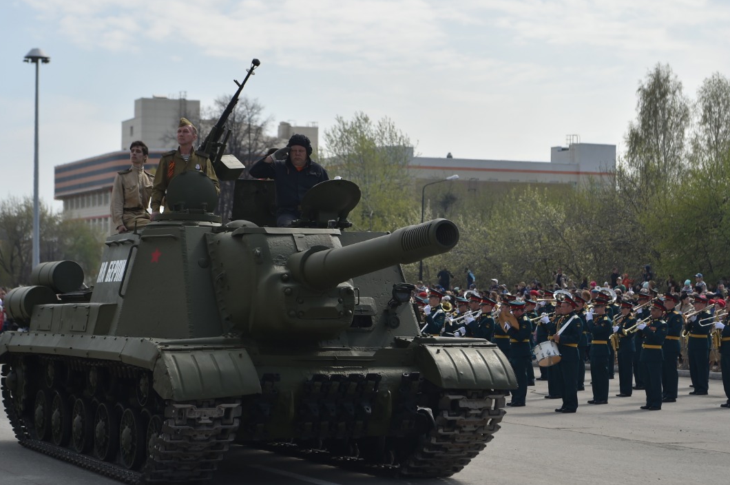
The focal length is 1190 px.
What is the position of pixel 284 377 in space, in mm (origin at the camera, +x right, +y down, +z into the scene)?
(-689, 1163, 10209)

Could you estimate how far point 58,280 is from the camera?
46.2 feet

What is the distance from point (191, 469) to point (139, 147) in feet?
14.7

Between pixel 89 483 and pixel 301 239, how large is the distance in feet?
9.52

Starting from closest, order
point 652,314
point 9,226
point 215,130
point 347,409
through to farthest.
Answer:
point 347,409, point 215,130, point 652,314, point 9,226

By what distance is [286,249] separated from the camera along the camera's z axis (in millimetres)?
10708

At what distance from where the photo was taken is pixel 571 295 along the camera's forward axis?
66.2 ft

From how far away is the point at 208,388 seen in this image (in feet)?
31.1

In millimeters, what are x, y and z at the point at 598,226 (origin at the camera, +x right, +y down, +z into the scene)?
(8801, -610, 45151)

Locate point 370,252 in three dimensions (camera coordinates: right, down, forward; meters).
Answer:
(0.04, 0.08, 9.27)

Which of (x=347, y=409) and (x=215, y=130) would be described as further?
(x=215, y=130)

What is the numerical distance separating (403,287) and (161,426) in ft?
9.38

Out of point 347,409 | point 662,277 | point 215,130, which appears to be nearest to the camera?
point 347,409

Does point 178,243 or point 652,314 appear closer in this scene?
point 178,243

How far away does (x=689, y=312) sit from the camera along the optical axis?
22021mm

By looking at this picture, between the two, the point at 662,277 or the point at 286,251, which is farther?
the point at 662,277

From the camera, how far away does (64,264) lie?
14238 mm

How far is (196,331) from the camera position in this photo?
10636mm

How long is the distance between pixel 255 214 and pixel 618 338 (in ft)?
36.6

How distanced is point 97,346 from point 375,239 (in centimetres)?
333

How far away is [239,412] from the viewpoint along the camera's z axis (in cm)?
979

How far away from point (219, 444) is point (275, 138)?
1907 inches

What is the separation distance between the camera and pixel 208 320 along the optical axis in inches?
424
